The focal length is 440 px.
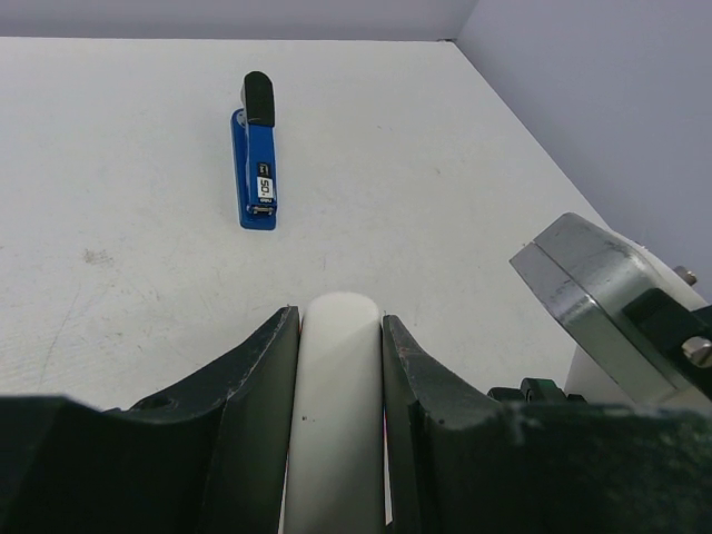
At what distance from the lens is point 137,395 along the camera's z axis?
0.29 m

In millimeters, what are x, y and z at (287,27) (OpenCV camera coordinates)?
(-88, -325, 576)

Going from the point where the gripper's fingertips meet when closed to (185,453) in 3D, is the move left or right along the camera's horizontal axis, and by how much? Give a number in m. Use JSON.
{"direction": "left", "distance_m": 0.016}

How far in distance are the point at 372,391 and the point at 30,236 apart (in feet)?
1.05

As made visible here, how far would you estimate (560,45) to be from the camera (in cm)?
63.8

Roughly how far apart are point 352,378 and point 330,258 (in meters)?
0.29

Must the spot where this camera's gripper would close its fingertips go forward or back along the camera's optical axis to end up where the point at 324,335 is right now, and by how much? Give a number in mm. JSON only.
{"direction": "back", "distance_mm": 20}

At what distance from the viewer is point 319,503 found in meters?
0.11

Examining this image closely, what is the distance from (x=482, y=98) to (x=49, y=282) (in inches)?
24.42

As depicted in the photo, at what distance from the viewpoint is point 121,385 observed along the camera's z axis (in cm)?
29.3

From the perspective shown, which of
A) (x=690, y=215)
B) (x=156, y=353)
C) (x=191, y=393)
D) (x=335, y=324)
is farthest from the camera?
(x=690, y=215)

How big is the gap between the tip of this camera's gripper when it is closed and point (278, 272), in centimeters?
24.2

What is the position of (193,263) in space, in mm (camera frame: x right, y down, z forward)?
(-132, -7, 358)

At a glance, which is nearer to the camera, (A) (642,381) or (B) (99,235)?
(A) (642,381)

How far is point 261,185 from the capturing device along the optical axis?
0.38 m

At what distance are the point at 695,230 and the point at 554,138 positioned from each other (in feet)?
0.77

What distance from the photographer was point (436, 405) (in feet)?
0.24

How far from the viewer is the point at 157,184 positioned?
384 millimetres

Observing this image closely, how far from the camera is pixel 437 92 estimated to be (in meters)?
0.64

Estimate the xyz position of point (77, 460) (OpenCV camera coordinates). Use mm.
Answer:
(-25, 17, 39)

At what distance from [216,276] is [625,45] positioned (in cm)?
60.4

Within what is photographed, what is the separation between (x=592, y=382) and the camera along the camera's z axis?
5.39 inches

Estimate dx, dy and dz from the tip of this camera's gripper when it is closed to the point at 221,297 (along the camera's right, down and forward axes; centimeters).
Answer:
(-10.1, 0.4, 20.2)

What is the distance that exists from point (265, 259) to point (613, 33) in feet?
1.85

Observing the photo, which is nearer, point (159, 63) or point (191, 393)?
point (191, 393)

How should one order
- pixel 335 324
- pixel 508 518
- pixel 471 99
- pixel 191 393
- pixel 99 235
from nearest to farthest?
pixel 508 518 → pixel 191 393 → pixel 335 324 → pixel 99 235 → pixel 471 99

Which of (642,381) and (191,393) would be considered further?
(642,381)
